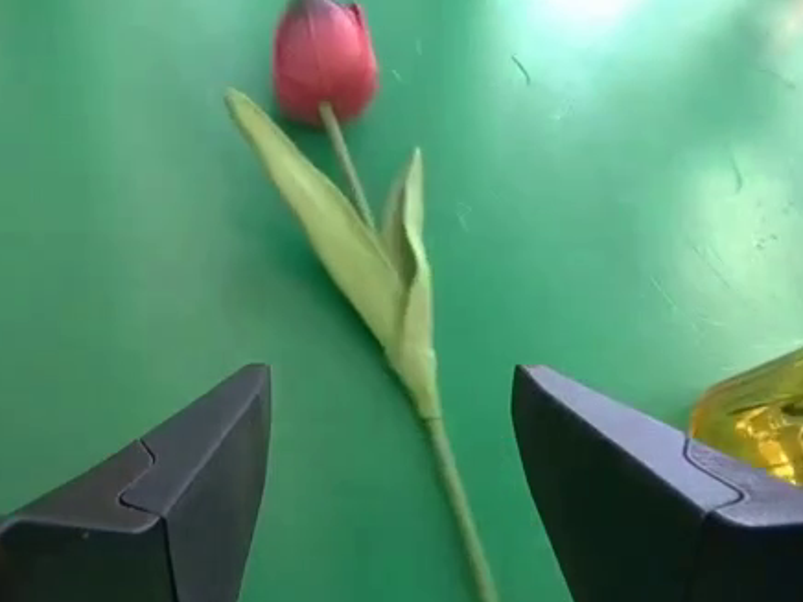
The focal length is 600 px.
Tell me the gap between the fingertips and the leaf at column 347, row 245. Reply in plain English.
The gap from the gripper tips to the leaf at column 347, row 245 is around 3.2 inches.

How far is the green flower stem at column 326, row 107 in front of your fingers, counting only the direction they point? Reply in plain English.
Depth-wise, along the approach, the green flower stem at column 326, row 107 lies in front of the fingers by 4.6 inches.

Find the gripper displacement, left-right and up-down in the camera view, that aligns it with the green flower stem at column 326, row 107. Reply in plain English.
To point right at the green flower stem at column 326, row 107, I need to shift 0.7 inches to the left and 1.7 inches up.

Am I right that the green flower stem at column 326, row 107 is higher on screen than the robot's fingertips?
Yes.

